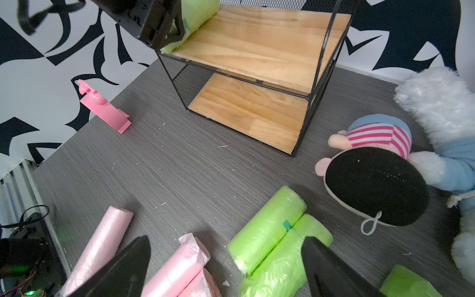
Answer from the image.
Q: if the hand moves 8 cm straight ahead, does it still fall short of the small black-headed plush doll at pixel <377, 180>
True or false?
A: true
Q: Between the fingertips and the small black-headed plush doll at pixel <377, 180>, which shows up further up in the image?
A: the small black-headed plush doll at pixel <377, 180>
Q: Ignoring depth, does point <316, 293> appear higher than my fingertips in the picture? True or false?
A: false
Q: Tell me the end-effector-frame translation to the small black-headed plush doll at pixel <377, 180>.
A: right 18.5 cm, down 3.6 cm and forward 10.8 cm
